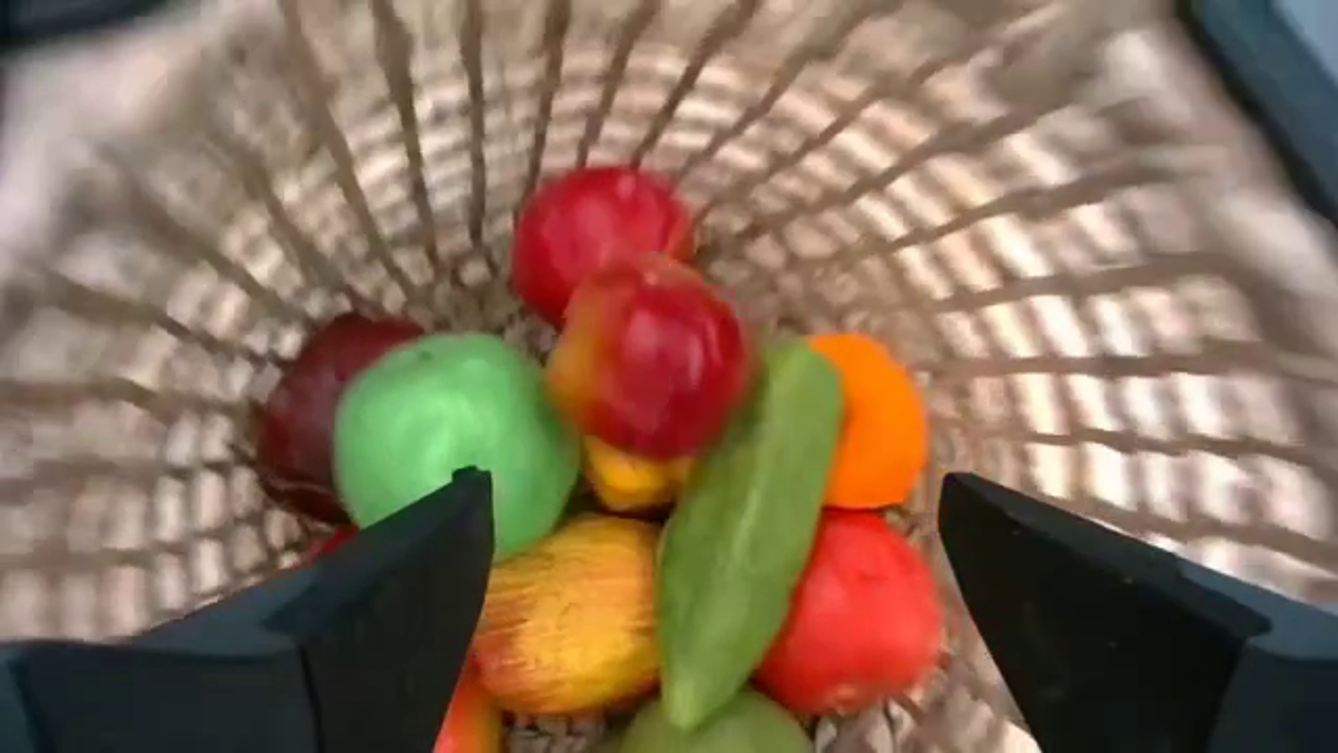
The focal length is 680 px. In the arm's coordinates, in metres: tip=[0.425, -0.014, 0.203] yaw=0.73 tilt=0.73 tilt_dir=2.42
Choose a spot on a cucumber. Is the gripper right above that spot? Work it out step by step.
Cucumber: pixel (736, 532)
Where the gripper would land: (733, 561)
Offset right in the image ≈ 0.002 m
Offset up in the image ≈ 0.008 m
Image right, in the arm's axes = (cos(yaw), sin(yaw)) = (cos(0.73), sin(0.73)) = (0.745, 0.667)
Image up, in the arm's axes = (-sin(yaw), cos(yaw)) = (-0.667, 0.745)
Move = offset right · image right + offset up · image up = 0.002 · (0.745, 0.667) + 0.008 · (-0.667, 0.745) = (-0.004, 0.007) m
Target = tip + move = (0.425, -0.014) + (-0.004, 0.007) = (0.421, -0.007) m
Distance to move = √((-0.004)² + 0.007²) = 0.008 m
Lined up (within 0.02 m)? 0.008 < 0.02, so yes
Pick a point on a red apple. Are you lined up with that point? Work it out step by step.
Red apple: pixel (651, 358)
Where the gripper would land: (733, 561)
Offset right in the image ≈ -0.021 m
Offset up in the image ≈ 0.051 m
Image right, in the arm's axes = (cos(yaw), sin(yaw)) = (cos(0.73), sin(0.73)) = (0.745, 0.667)
Image up, in the arm's axes = (-sin(yaw), cos(yaw)) = (-0.667, 0.745)
Move = offset right · image right + offset up · image up = -0.021 · (0.745, 0.667) + 0.051 · (-0.667, 0.745) = (-0.050, 0.024) m
Target = tip + move = (0.425, -0.014) + (-0.050, 0.024) = (0.375, 0.010) m
Distance to move = √((-0.050)² + 0.024²) = 0.055 m
Lined up (within 0.02 m)? 0.055 ≥ 0.02, so no
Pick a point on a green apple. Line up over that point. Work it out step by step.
Green apple: pixel (448, 431)
Where the gripper would land: (733, 561)
Offset right in the image ≈ -0.087 m
Offset up in the image ≈ 0.038 m
Image right, in the arm's axes = (cos(yaw), sin(yaw)) = (cos(0.73), sin(0.73)) = (0.745, 0.667)
Image up, in the arm's axes = (-sin(yaw), cos(yaw)) = (-0.667, 0.745)
Move = offset right · image right + offset up · image up = -0.087 · (0.745, 0.667) + 0.038 · (-0.667, 0.745) = (-0.090, -0.030) m
Target = tip + move = (0.425, -0.014) + (-0.090, -0.030) = (0.335, -0.044) m
Distance to move = √((-0.090)² + (-0.030)²) = 0.095 m
Lined up before moving (within 0.02 m)? 0.095 ≥ 0.02, so no
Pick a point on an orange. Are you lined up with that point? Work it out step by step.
Orange: pixel (879, 419)
Where the gripper would land: (733, 561)
Offset right in the image ≈ 0.056 m
Offset up in the image ≈ 0.055 m
Image right, in the arm's axes = (cos(yaw), sin(yaw)) = (cos(0.73), sin(0.73)) = (0.745, 0.667)
Image up, in the arm's axes = (-sin(yaw), cos(yaw)) = (-0.667, 0.745)
Move = offset right · image right + offset up · image up = 0.056 · (0.745, 0.667) + 0.055 · (-0.667, 0.745) = (0.005, 0.078) m
Target = tip + move = (0.425, -0.014) + (0.005, 0.078) = (0.430, 0.064) m
Distance to move = √(0.005² + 0.078²) = 0.078 m
Lined up (within 0.02 m)? 0.078 ≥ 0.02, so no
